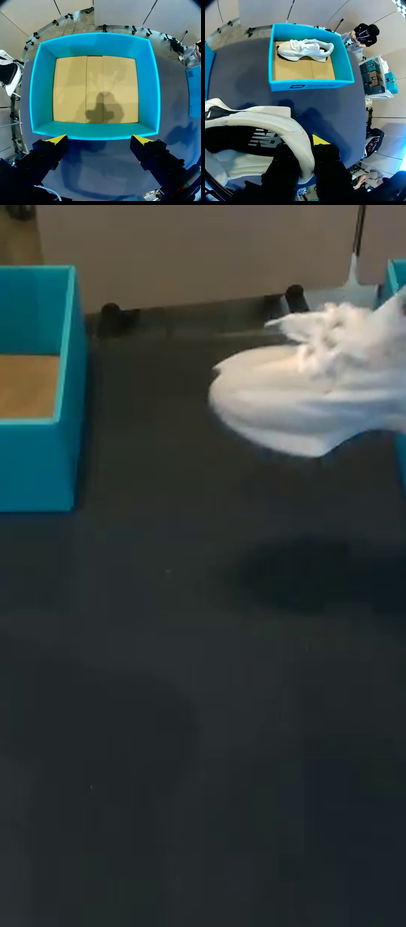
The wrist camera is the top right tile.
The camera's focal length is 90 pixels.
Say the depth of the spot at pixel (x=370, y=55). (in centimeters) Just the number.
155.5

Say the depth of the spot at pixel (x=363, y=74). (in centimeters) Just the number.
150.1

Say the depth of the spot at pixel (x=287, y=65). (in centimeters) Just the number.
41.1

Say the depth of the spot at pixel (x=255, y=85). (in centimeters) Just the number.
35.9

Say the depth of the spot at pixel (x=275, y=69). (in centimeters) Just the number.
38.9

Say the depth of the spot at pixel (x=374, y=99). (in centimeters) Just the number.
159.2

